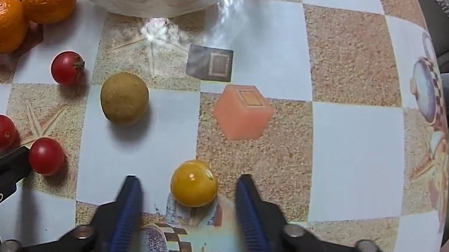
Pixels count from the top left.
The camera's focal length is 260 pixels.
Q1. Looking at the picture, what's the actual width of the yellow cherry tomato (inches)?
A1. 0.8

